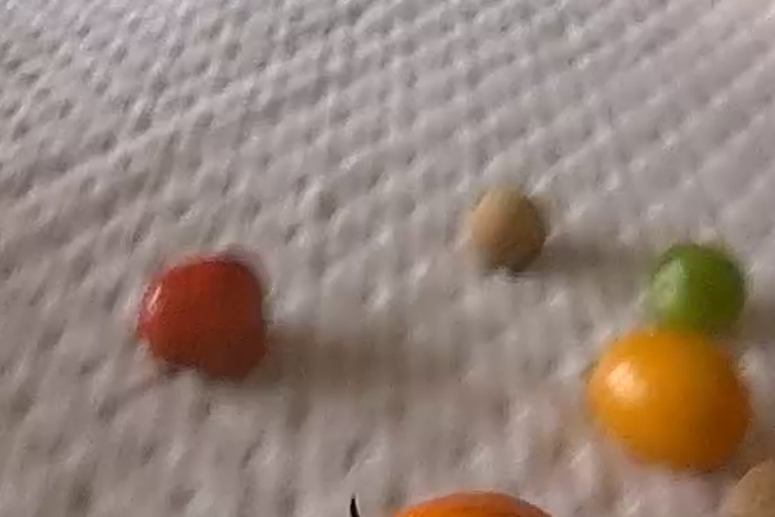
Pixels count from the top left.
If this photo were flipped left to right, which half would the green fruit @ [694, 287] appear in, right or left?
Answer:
Left.
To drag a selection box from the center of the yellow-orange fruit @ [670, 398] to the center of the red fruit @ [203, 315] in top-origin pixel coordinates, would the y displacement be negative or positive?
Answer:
Negative.
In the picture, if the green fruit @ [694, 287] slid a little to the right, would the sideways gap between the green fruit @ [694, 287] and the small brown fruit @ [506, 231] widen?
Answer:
Yes.
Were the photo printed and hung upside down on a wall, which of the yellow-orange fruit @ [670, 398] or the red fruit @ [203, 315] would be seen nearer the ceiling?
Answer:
The yellow-orange fruit.
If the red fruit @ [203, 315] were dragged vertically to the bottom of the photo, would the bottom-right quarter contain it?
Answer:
No.
